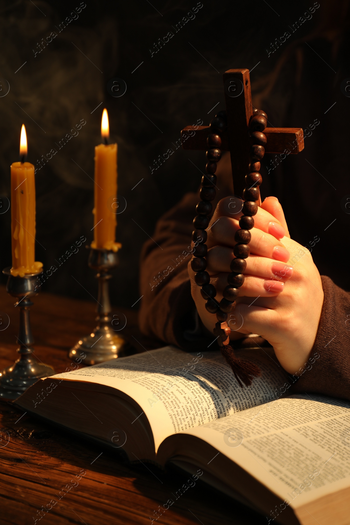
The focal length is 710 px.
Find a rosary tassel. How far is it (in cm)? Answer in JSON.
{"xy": [232, 359], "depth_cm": 50.4}
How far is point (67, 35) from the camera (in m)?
0.912
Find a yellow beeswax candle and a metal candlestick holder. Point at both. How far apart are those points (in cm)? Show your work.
Yellow beeswax candle: pixel (22, 214), depth: about 55.3 cm
Metal candlestick holder: pixel (104, 329), depth: about 65.2 cm
Difference in the image plane: about 11.3 cm
Depth difference = 65.2 - 55.3 = 9.9 cm
Total distance = sqrt(difference in the image plane^2 + depth difference^2) = sqrt(11.3^2 + 9.9^2) = 15.0 cm
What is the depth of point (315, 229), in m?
0.721
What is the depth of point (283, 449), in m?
0.439
